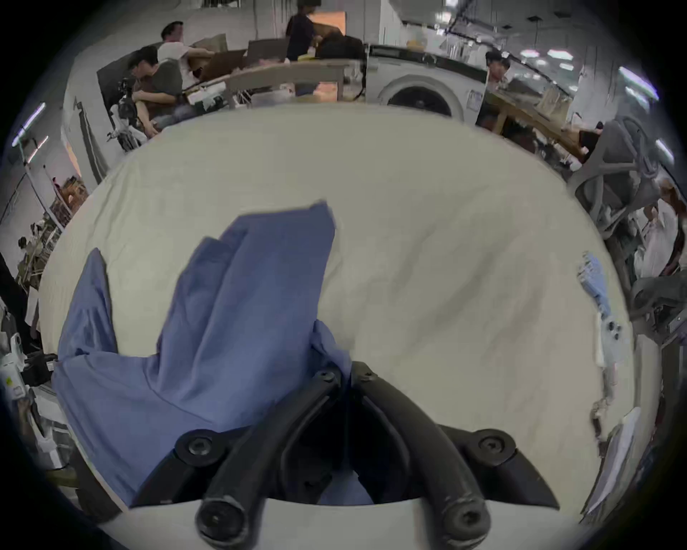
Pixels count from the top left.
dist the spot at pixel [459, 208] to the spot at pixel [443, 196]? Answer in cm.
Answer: 2.7
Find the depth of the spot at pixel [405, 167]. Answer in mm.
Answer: 271
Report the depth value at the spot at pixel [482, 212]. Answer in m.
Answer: 0.224
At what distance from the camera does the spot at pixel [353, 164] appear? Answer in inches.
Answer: 10.5
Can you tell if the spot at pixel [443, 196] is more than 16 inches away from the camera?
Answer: No
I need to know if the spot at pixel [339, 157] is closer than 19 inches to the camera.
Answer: Yes
